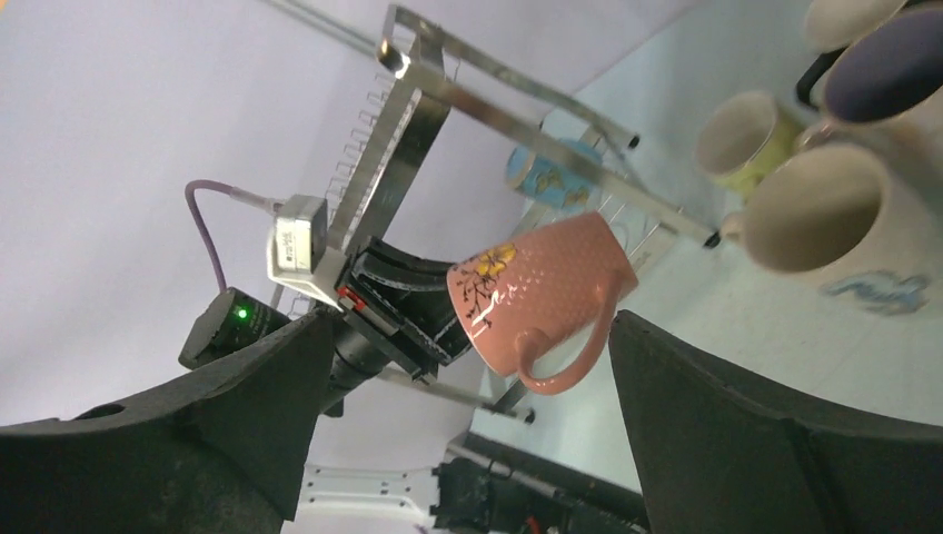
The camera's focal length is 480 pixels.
> How far off are the gripper fingertips from the orange mug?
(1) 19.1 cm
(2) 13.5 cm
2
